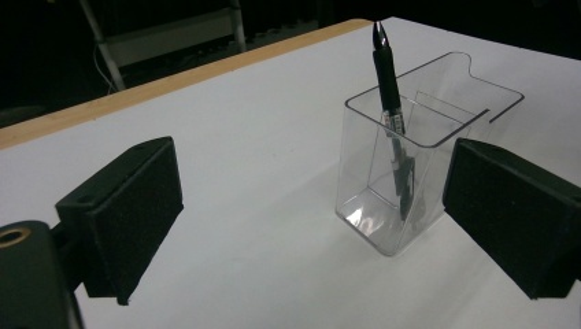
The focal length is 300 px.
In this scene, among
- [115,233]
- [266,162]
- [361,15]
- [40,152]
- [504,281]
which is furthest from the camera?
[361,15]

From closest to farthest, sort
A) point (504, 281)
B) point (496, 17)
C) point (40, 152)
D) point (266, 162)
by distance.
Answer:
point (504, 281) → point (266, 162) → point (40, 152) → point (496, 17)

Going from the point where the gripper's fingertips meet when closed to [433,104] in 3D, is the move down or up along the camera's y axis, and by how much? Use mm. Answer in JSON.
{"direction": "up", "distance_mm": 48}

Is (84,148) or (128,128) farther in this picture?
(128,128)

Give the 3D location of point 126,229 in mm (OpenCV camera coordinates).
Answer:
(-37, 15, 67)

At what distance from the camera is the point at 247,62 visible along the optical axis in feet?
1.737

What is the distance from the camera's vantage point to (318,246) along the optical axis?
0.225 metres

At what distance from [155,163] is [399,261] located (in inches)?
7.48

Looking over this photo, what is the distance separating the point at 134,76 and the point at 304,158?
203.3 cm

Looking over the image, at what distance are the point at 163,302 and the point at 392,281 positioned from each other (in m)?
0.154

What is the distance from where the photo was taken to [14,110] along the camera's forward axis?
1.588 meters

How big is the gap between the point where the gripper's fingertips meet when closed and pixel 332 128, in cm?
23.5

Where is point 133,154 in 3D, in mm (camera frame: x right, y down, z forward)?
(-43, -3, 81)

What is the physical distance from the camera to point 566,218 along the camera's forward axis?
0.057 m

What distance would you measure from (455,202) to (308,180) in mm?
195

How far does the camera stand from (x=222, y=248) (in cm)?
22.6

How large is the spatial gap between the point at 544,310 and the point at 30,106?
83.51 inches

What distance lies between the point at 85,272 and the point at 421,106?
0.231 metres

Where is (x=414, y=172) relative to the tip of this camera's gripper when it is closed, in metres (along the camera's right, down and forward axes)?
(0.057, 0.002, 0.048)

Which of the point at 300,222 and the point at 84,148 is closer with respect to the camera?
the point at 300,222

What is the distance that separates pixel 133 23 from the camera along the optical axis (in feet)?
5.241

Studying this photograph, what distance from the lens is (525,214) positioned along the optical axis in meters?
0.065

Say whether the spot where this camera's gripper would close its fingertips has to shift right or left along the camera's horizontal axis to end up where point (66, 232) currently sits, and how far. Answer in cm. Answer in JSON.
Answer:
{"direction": "left", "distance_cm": 5.5}

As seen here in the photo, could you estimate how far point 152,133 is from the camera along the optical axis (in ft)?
1.126

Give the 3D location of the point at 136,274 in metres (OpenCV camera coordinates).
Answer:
(-0.037, 0.026, 0.071)

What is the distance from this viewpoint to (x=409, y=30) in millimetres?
568

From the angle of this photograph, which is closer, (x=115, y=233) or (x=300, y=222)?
(x=115, y=233)
